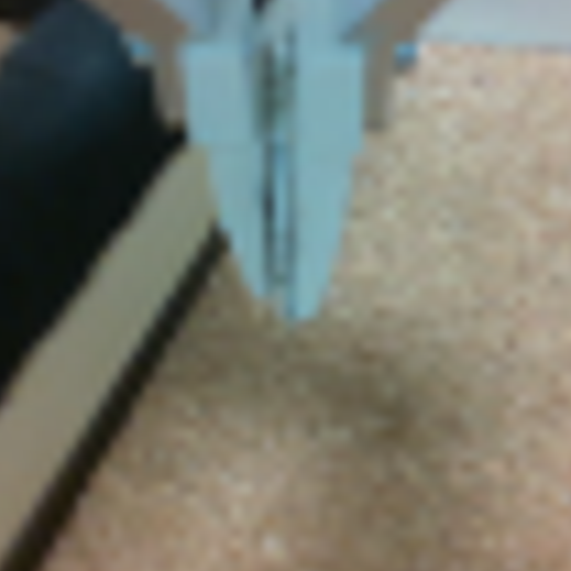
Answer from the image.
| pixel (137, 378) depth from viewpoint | 320 mm |
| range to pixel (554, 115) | 366 mm |
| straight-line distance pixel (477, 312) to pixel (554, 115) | 85 mm |
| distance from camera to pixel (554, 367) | 301 mm |
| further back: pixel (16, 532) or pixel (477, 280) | pixel (477, 280) |
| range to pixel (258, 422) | 307 mm |
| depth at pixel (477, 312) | 319 mm |
